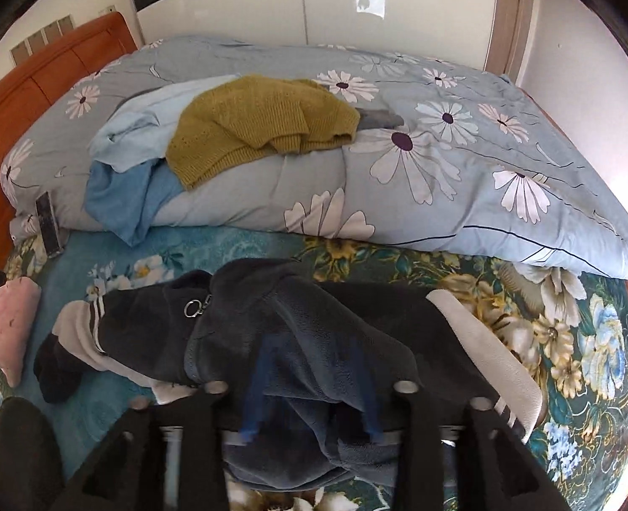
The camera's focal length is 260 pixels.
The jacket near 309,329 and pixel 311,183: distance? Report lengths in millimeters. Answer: About 261 millimetres.
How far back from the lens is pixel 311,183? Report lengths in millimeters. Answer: About 369 millimetres.
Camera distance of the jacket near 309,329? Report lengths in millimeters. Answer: About 157 millimetres.
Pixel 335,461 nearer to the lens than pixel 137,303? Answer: Yes.
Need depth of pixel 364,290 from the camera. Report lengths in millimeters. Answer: About 248 millimetres.
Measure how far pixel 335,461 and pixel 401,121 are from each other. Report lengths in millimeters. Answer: About 514 millimetres.
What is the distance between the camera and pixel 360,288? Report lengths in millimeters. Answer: About 252 millimetres.
